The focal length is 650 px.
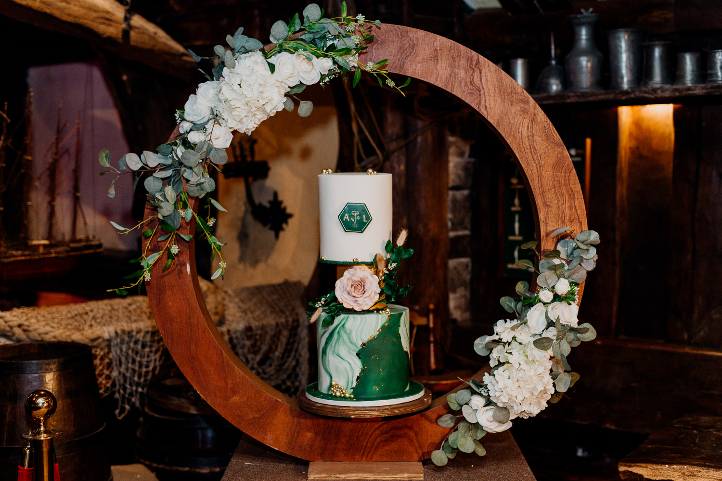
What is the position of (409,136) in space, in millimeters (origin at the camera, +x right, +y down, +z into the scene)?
(247, -531, 3311)

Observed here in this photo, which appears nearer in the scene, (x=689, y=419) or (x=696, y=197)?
(x=689, y=419)

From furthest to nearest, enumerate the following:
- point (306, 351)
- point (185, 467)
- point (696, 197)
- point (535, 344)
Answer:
point (306, 351), point (696, 197), point (185, 467), point (535, 344)

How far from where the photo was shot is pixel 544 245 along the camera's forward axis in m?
1.61

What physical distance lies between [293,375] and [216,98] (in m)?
2.52

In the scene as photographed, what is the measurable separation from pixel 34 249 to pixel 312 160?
1723mm

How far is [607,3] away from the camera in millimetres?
3094

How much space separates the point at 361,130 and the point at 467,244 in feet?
3.11

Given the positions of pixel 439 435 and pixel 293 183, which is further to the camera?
pixel 293 183

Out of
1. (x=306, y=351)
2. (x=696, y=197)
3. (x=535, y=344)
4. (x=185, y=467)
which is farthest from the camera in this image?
(x=306, y=351)

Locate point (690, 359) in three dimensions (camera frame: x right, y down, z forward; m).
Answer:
(1.55, 0.56, 3.04)

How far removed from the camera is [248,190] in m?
4.39

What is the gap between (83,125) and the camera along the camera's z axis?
3.63 m

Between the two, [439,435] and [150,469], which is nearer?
[439,435]

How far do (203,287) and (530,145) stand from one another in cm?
232

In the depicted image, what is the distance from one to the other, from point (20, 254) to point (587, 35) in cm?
283

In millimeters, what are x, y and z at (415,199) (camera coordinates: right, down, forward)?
(277, -208, 3320)

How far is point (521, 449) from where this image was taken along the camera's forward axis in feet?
10.7

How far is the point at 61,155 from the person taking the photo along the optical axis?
343 cm

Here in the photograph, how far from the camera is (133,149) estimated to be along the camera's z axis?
13.1 feet

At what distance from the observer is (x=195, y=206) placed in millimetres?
1663

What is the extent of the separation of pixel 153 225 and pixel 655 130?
2.55 m

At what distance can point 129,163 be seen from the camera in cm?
153
